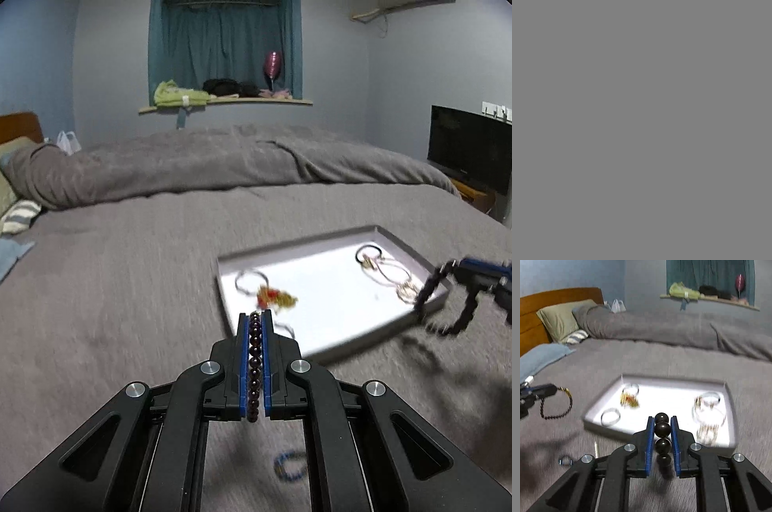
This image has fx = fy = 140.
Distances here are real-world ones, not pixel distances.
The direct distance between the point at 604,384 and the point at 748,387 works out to 0.44 m.
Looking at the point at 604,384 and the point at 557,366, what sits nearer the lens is the point at 604,384.
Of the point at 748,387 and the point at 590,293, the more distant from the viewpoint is the point at 590,293.
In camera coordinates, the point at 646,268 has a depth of 1.69 m.
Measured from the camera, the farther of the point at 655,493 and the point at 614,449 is the point at 614,449.
